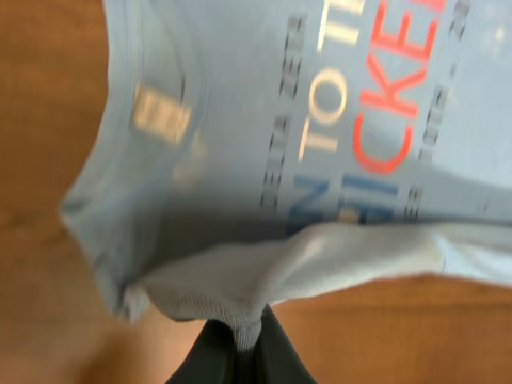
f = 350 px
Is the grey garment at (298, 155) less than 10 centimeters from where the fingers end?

nope

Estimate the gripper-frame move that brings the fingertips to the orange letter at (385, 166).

12.2 centimeters to the right, 4.0 centimeters down and 21.0 centimeters forward

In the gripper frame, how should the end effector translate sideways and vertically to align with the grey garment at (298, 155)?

4.4 centimeters to the right and 2.5 centimeters down

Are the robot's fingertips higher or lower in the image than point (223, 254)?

lower

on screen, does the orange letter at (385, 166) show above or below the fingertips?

above

